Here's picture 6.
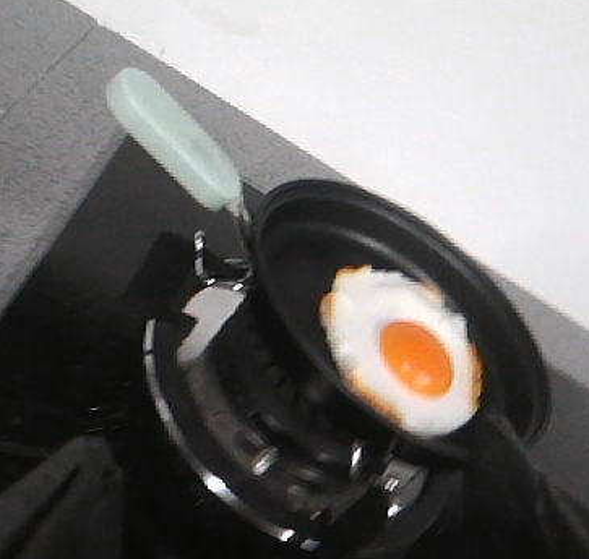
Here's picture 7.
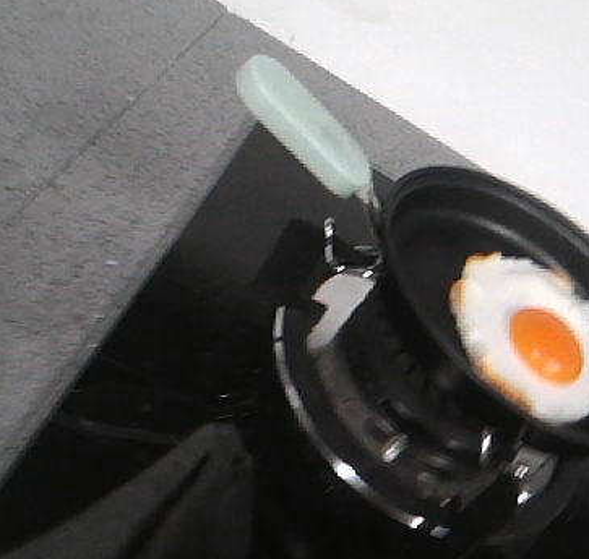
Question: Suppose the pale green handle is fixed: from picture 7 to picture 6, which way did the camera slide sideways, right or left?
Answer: right

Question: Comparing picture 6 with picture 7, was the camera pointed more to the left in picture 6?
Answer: no

